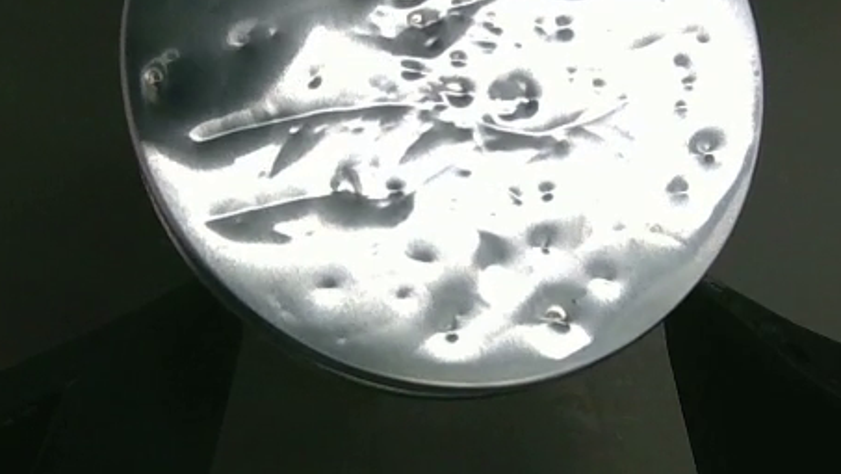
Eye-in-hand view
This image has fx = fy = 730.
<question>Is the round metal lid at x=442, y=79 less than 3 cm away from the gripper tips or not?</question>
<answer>No</answer>
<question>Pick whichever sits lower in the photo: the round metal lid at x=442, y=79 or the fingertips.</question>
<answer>The fingertips</answer>
